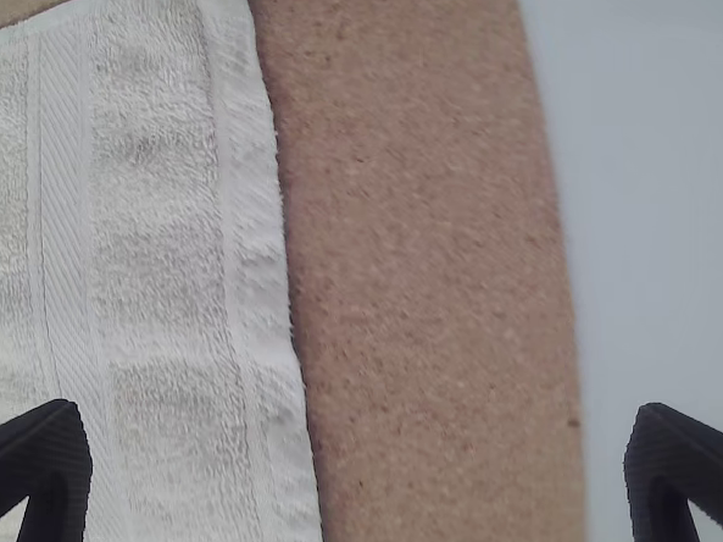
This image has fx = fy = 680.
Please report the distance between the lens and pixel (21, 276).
About 8.0 inches.
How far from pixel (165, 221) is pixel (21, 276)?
About 2.3 inches.
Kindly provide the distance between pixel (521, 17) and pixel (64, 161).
About 6.3 inches.
